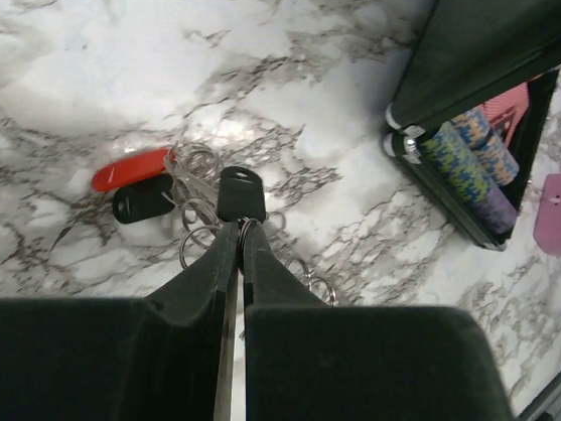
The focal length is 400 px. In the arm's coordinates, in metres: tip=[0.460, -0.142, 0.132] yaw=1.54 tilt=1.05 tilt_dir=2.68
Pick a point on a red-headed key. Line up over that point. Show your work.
Red-headed key: at (135, 168)
Going straight down, the gripper lands at: (150, 221)
Gap right in the picture ≈ -0.015 m
Gap up in the picture ≈ 0.030 m
Picture right, in the arm's axes = (cos(yaw), sin(yaw)) = (cos(1.54), sin(1.54)) = (0.031, 1.000)
Picture up, in the arm's axes = (-sin(yaw), cos(yaw)) = (-1.000, 0.031)
Move = gap right · picture right + gap up · picture up = -0.015 · (0.031, 1.000) + 0.030 · (-1.000, 0.031) = (-0.030, -0.014) m
Target = tip + move = (0.460, -0.142) + (-0.030, -0.014) = (0.430, -0.156) m
Distance to move = √((-0.030)² + (-0.014)²) = 0.033 m
Lined up before the move (within 0.02 m)? 0.033 ≥ 0.02, so no
